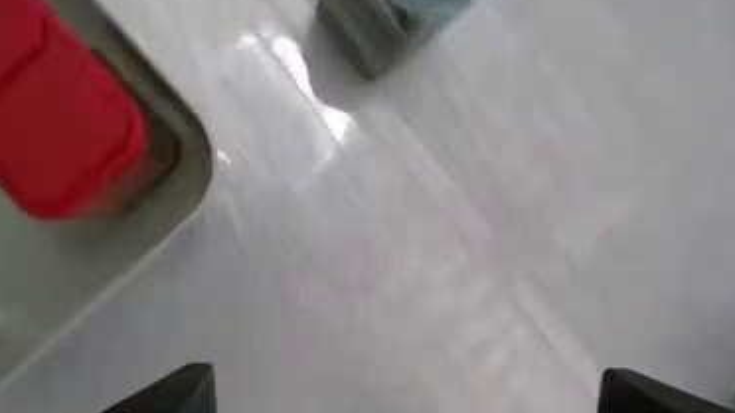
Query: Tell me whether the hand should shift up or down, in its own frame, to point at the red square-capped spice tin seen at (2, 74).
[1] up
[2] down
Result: [1]
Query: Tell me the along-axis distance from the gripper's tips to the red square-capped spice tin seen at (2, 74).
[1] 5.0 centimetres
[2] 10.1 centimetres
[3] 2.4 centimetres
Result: [2]
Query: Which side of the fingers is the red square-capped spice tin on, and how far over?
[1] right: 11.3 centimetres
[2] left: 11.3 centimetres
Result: [2]
